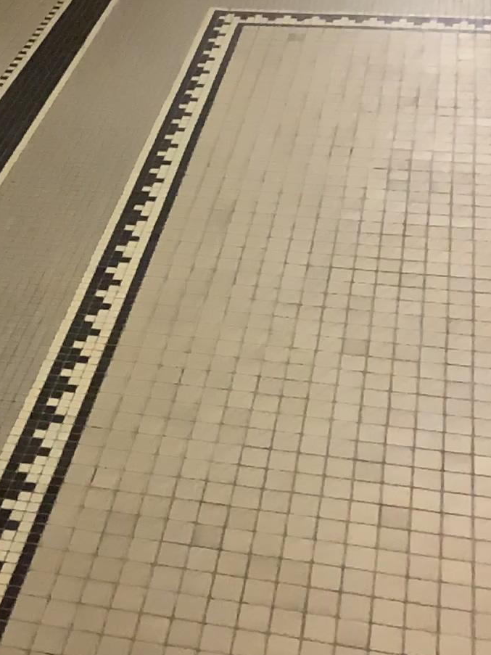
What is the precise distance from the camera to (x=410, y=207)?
246 cm

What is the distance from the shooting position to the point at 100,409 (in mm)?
1954

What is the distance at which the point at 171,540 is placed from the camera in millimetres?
1724

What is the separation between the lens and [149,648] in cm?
157

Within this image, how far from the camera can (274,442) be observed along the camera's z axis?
1894mm

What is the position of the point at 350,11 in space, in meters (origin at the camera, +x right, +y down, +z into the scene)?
(0.30, -0.90, 3.31)

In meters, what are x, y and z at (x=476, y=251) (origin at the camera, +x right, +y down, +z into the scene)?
(0.45, -0.15, 2.33)

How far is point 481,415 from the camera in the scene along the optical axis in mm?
1949

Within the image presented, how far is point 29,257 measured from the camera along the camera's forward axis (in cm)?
232

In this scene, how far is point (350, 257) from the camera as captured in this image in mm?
2319

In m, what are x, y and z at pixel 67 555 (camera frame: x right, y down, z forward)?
(-0.26, 0.34, 1.69)

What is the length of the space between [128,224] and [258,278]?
0.34m

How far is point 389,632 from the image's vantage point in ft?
5.23
